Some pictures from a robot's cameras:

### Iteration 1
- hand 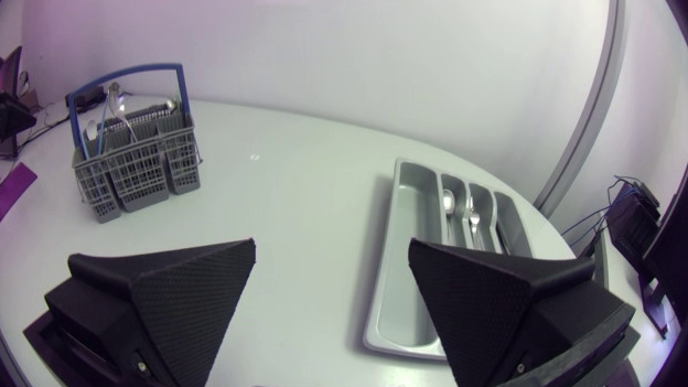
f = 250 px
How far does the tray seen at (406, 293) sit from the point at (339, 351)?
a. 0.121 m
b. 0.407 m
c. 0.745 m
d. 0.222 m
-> a. 0.121 m
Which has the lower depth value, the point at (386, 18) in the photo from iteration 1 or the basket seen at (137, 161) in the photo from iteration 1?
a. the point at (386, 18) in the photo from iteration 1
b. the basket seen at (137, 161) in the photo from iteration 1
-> b. the basket seen at (137, 161) in the photo from iteration 1

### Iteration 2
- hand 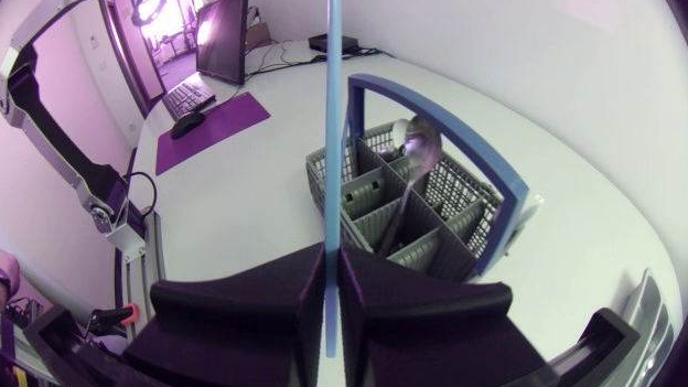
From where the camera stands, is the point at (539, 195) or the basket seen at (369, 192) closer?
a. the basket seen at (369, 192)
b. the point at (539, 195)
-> a. the basket seen at (369, 192)
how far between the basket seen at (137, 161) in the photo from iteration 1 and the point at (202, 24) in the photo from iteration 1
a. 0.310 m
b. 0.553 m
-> b. 0.553 m
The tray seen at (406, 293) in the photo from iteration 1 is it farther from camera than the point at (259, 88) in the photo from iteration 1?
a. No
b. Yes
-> a. No
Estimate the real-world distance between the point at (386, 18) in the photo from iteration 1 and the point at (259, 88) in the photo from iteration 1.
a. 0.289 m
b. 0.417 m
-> b. 0.417 m
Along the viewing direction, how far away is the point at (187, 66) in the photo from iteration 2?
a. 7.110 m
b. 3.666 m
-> b. 3.666 m
